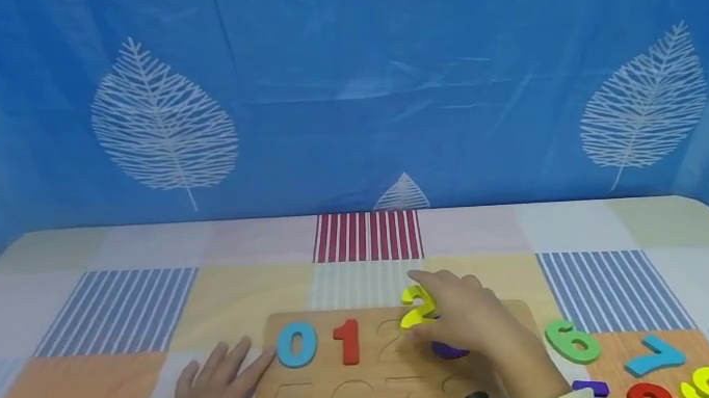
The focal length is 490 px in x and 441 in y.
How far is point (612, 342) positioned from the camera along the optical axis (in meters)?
0.50

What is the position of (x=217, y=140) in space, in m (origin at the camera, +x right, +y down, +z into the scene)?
(-0.172, -0.081, 0.634)

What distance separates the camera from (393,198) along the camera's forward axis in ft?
2.35

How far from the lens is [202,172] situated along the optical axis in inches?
26.04

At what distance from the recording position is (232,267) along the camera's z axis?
0.63m

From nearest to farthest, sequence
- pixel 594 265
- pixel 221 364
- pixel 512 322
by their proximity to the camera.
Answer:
1. pixel 512 322
2. pixel 221 364
3. pixel 594 265

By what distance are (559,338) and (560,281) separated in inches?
3.79

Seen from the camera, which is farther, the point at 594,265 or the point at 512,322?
the point at 594,265

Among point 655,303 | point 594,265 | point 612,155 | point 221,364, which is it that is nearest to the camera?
point 221,364

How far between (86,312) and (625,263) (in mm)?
660

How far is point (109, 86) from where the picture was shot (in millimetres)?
565

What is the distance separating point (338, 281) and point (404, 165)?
21.3cm

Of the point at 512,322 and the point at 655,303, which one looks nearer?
the point at 512,322

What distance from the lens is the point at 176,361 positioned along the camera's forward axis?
507 millimetres

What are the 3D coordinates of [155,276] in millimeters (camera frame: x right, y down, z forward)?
(-249, 110, 620)

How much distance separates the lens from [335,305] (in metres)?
0.57

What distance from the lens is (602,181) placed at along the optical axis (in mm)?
732

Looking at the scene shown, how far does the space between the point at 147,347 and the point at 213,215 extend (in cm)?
23.6

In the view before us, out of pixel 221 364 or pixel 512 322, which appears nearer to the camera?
pixel 512 322

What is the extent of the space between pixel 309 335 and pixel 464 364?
0.17m

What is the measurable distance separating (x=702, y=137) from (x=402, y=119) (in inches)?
16.66

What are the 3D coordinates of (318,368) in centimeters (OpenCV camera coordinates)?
(-3.6, 19.3, 48.6)

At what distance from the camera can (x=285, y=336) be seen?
0.52 meters
